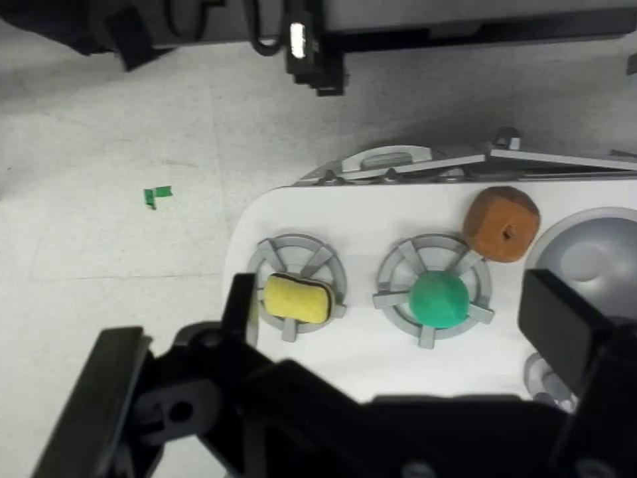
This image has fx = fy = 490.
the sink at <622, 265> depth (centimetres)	56.6
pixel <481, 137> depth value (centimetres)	106.8
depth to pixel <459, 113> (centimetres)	105.8
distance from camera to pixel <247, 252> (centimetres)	65.6
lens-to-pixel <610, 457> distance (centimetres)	7.2
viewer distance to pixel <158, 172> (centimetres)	119.7
